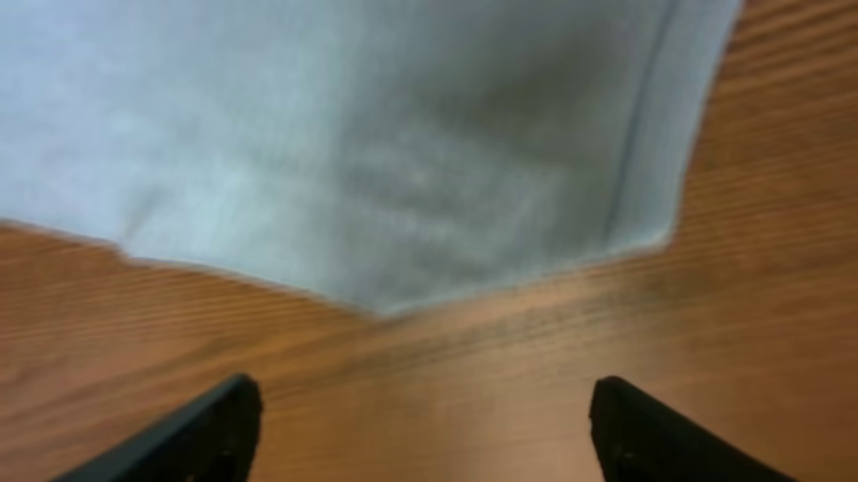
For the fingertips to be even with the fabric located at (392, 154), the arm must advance 5.3 centimeters.
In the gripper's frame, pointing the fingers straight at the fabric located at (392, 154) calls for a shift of 1.0 centimeters to the left and 4.1 centimeters up.
